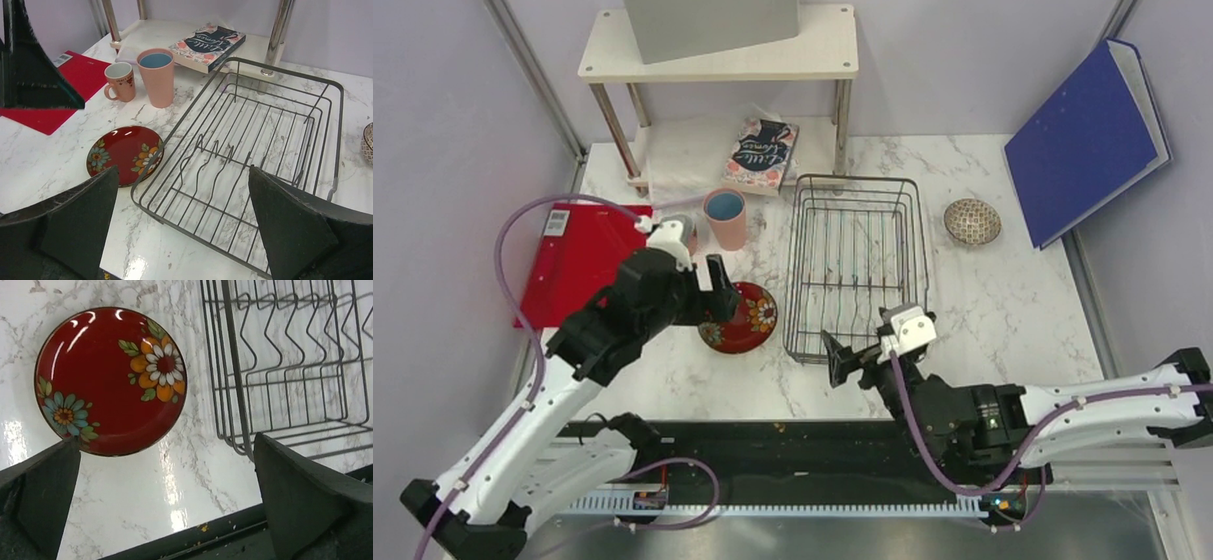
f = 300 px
How far is the glossy red floral ceramic plate @ (111,380) from where the picture was taken?
It's 32.4 centimeters away.

I want to know how far point (357,454) is from the camera.
About 48.6 centimeters from the camera.

Work out how far point (104,303) is from the camera's viewpoint.
Depth: 34.0 centimeters.

Estimate the camera's range to point (33,443).
Depth: 31.4 centimeters.

For point (243,415) and point (32,442), which is farther from the camera?
Farther: point (243,415)

